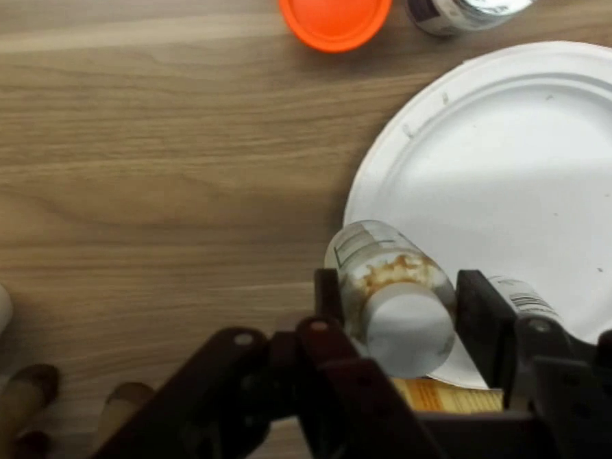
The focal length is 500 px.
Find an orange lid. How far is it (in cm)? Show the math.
Position in the image: (335, 12)
Endpoints: (284, 17), (386, 17)
Apparent size = 386 - 284 = 102 px
Physical size ~ 4.4 cm
Depth = focal length * physical size / apparent size = 500 * 4.4 / 102 = 21.6 cm
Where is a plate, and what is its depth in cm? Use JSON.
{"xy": [536, 170], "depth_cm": 30.4}
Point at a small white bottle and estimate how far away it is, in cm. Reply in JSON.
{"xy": [396, 286], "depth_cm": 15.4}
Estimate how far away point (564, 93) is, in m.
0.284
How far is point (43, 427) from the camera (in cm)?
36.1
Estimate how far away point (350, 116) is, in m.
0.294
